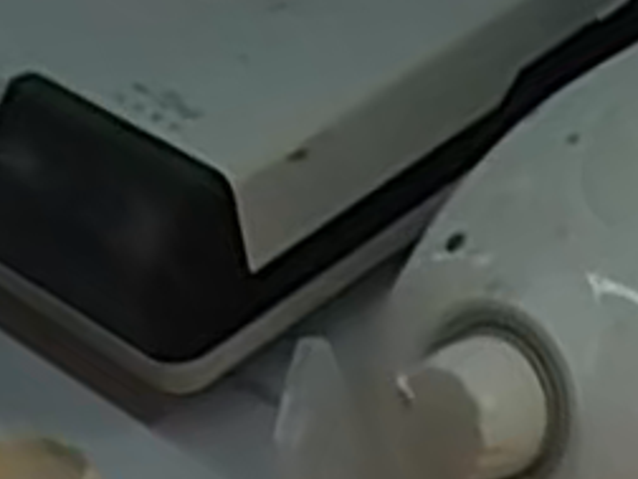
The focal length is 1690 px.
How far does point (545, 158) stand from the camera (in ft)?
1.164

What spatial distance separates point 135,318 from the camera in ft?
1.287

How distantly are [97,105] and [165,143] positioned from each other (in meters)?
0.020

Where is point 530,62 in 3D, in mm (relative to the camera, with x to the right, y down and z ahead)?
(54, -46, 432)

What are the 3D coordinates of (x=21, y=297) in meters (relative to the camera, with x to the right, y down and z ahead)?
(-0.071, 0.014, 0.420)

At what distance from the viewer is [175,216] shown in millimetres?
381

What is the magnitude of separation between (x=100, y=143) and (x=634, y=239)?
5.02 inches

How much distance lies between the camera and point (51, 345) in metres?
0.423

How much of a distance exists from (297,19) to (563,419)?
0.448 ft

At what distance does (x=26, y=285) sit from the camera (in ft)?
1.357

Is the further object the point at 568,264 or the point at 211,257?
the point at 211,257

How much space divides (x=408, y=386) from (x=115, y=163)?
9.9cm

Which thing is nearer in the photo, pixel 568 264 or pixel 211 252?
pixel 568 264

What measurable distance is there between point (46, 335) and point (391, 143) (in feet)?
0.317

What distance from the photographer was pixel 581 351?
13.01 inches

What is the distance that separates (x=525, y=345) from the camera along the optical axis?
0.329 metres

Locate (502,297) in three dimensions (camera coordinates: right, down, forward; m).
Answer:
(0.036, 0.011, 0.328)

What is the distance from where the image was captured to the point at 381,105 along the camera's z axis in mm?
396

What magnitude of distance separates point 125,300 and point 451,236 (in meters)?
0.084

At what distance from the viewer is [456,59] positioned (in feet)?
1.360
